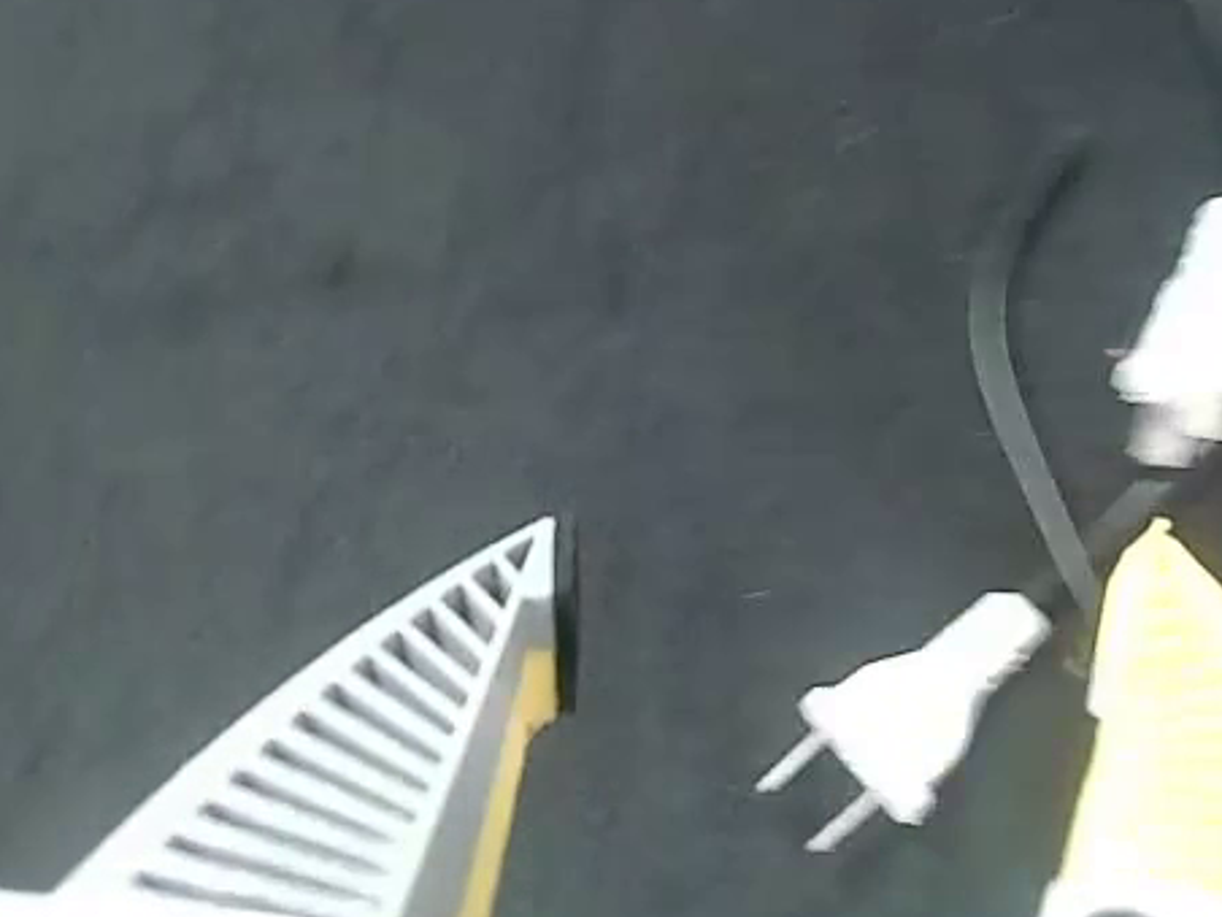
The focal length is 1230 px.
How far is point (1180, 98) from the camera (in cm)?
24.4
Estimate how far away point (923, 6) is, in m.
0.267
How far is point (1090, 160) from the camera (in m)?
0.243
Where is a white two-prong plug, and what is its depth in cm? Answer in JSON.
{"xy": [907, 723], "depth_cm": 19.7}
